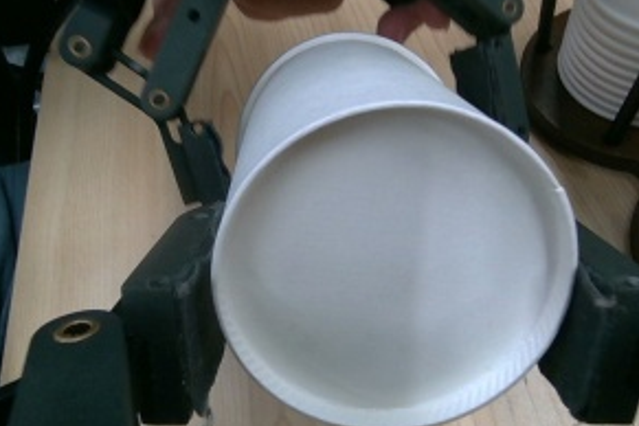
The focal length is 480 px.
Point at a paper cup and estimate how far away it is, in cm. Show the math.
Pixel: (394, 258)
Endpoints: (265, 385), (481, 116)
Apparent span = √((481 − 265)² + (385 − 116)²) = 345 px
True span ≈ 5.0 cm
Distance from the camera = focal length × true span / apparent span = 480 × 5.0 / 345 = 7.0 cm
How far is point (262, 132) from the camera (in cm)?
7.6
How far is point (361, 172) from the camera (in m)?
0.07
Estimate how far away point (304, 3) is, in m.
0.17
